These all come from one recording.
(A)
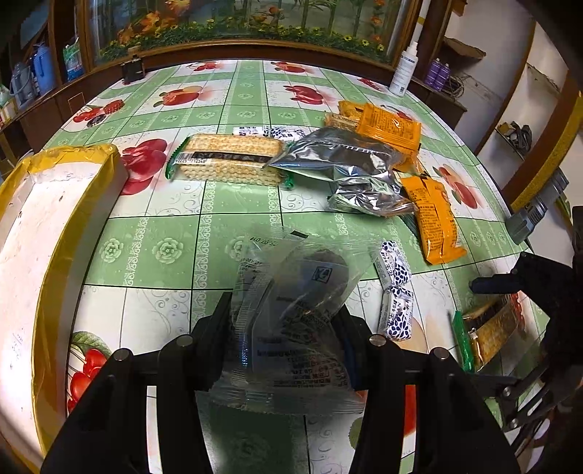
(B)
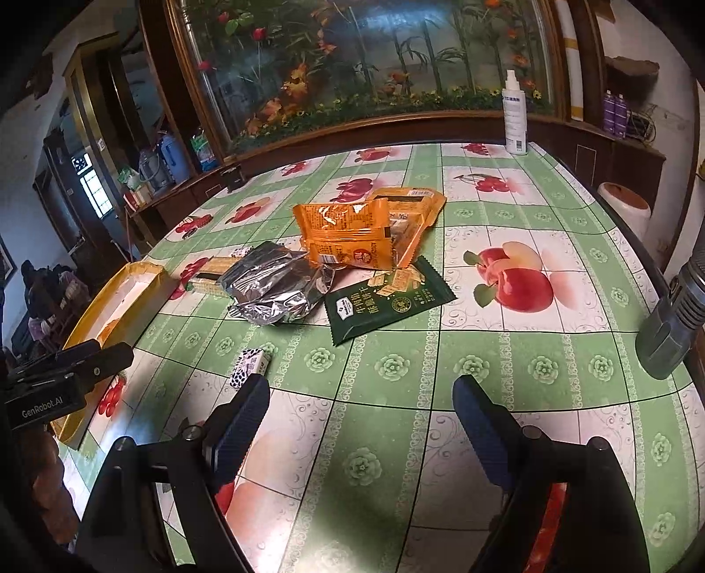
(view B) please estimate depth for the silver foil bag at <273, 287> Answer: 20.4cm.
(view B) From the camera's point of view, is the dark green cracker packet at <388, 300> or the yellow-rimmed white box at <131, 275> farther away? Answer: The yellow-rimmed white box.
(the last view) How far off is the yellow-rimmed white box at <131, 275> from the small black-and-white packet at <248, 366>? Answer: 39.4cm.
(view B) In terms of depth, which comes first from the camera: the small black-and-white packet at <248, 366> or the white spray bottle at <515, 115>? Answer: The small black-and-white packet.
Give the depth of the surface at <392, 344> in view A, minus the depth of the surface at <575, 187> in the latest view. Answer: -19.2cm.
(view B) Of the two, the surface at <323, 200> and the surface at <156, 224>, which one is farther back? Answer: The surface at <156, 224>.
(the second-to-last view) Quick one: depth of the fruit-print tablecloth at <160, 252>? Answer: 13.6cm.
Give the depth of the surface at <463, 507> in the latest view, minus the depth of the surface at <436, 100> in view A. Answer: -82.6cm.
